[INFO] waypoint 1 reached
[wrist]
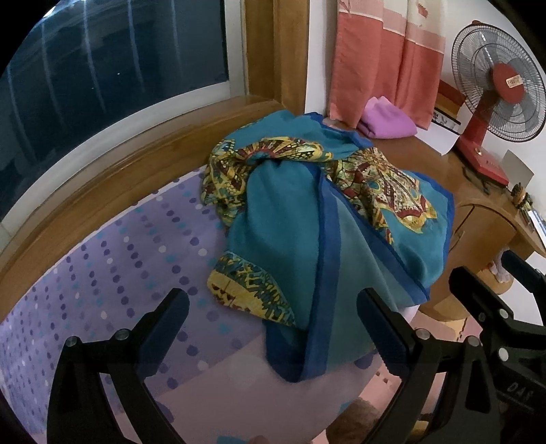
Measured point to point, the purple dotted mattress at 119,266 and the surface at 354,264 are 0.310 meters apart.
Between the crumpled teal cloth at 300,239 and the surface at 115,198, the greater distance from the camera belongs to the surface at 115,198.
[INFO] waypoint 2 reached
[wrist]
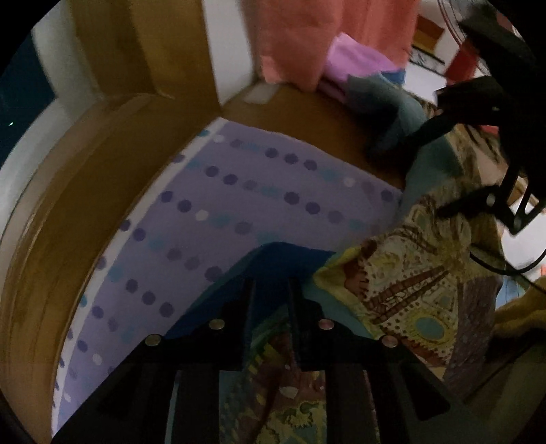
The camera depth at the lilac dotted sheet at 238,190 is 0.181 meters.
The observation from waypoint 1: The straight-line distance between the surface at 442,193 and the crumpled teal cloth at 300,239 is 0.395 meters.
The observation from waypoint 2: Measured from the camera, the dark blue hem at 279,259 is 0.148 meters away.
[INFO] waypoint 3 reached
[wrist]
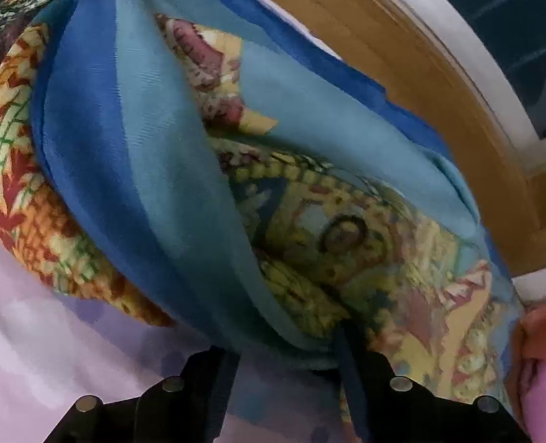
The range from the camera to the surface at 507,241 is 0.319 meters.
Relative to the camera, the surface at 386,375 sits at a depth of 0.077 meters.
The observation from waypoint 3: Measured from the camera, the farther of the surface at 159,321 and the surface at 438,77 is the surface at 438,77.
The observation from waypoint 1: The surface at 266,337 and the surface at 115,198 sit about 0.322 meters from each other.
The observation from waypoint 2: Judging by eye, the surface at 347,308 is 0.130 meters from the camera.
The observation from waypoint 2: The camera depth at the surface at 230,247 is 0.159 meters.
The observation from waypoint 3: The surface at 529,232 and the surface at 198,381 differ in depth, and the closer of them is the surface at 198,381.
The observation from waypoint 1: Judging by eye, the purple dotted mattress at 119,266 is 0.240 meters from the camera.
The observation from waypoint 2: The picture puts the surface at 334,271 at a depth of 0.137 meters.
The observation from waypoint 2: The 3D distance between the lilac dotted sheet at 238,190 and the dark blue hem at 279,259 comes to 0.074 meters.
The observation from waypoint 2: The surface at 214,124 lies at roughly 0.222 meters from the camera.
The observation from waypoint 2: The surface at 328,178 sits 0.186 meters from the camera.
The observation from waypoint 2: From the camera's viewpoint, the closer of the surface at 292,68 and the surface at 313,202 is the surface at 313,202.
